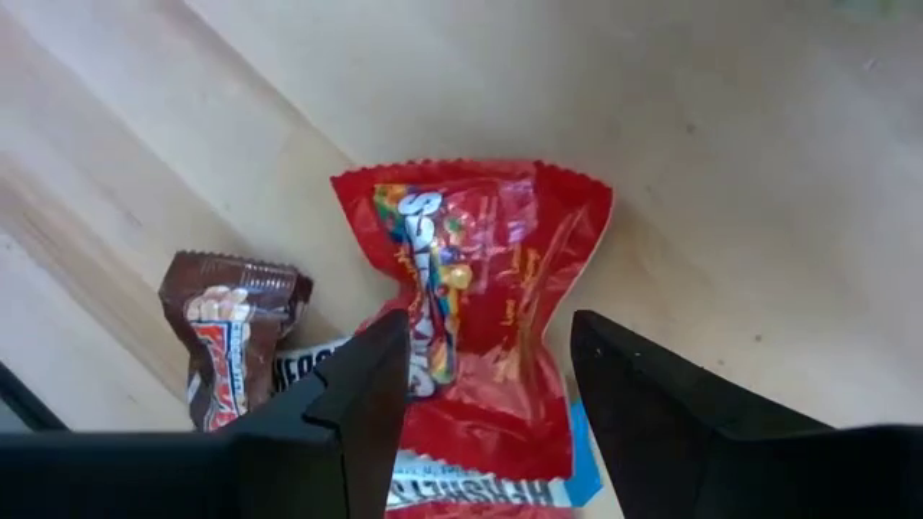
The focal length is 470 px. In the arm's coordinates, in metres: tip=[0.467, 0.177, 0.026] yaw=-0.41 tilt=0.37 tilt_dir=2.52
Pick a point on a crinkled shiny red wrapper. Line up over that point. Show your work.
Crinkled shiny red wrapper: at (472, 302)
Spot straight below the gripper: (508, 330)
Error right in the picture: about -0.009 m
Error up in the picture: about 0.006 m
Picture right, in the arm's axes = (cos(yaw), sin(yaw)) = (cos(-0.41), sin(-0.41)) = (0.917, -0.399)
Picture up, in the arm's axes = (-sin(yaw), cos(yaw)) = (0.399, 0.917)
Move = error right * picture right + error up * picture up = -0.009 * (0.917, -0.399) + 0.006 * (0.399, 0.917) = (-0.006, 0.009) m
Goal = tip + move = (0.467, 0.177) + (-0.006, 0.009) = (0.461, 0.186) m
Length of the move = sqrt((-0.006)^2 + 0.009^2) = 0.011 m
Lined up already (within 0.02 m)? 0.011 < 0.02, so yes
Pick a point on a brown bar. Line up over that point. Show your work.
Brown bar: at (228, 333)
Spot straight below the gripper: (508, 330)
Error right in the picture: about -0.081 m
Error up in the picture: about -0.011 m
Picture right, in the arm's axes = (cos(yaw), sin(yaw)) = (cos(-0.41), sin(-0.41)) = (0.917, -0.399)
Picture up, in the arm's axes = (-sin(yaw), cos(yaw)) = (0.399, 0.917)
Move = error right * picture right + error up * picture up = -0.081 * (0.917, -0.399) + (-0.011) * (0.399, 0.917) = (-0.079, 0.022) m
Goal = tip + move = (0.467, 0.177) + (-0.079, 0.022) = (0.388, 0.199) m
Length of the move = sqrt((-0.079)^2 + 0.022^2) = 0.082 m
Lined up already (within 0.02 m)? 0.082 >= 0.02, so no
